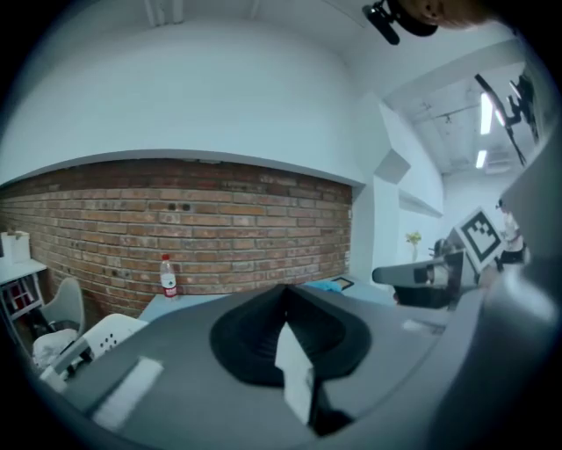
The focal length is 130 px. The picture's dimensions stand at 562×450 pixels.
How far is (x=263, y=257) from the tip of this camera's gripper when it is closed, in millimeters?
617

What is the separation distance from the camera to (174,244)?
527 mm

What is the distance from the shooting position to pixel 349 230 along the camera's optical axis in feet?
3.105

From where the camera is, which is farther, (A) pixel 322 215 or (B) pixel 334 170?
(A) pixel 322 215

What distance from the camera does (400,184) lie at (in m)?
1.049

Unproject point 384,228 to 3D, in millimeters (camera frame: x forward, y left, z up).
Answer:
(820, -736, -58)

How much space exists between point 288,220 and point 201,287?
593mm

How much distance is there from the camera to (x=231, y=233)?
25.02 inches

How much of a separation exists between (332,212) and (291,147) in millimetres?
508

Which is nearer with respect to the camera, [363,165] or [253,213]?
[253,213]

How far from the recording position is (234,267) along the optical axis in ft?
2.098

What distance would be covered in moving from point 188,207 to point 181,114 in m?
0.432

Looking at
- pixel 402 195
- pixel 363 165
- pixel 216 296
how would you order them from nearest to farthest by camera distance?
1. pixel 216 296
2. pixel 363 165
3. pixel 402 195

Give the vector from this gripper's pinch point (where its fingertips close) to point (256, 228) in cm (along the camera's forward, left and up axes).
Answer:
(57.5, 14.1, 1.1)

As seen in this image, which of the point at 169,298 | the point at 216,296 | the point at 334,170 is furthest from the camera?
the point at 334,170

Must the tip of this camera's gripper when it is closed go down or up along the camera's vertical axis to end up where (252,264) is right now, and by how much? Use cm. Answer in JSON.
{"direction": "down", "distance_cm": 18.6}

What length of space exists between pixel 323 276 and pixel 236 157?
88.5 cm

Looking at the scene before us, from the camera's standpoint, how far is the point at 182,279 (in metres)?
0.535

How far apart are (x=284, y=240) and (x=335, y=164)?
0.532 metres

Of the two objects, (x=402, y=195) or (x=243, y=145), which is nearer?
(x=243, y=145)

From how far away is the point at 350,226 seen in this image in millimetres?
955

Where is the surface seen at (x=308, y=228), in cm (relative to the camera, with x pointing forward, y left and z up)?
(80.6, -16.3, -4.9)

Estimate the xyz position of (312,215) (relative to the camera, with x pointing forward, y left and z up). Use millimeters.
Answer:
(815, -187, 27)

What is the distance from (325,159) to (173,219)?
33.24 inches

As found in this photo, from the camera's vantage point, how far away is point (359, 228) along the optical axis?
2.931 feet

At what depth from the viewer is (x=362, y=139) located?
32.21 inches

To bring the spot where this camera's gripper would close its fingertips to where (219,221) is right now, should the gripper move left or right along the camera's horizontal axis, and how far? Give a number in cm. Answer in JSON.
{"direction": "left", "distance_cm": 31.7}
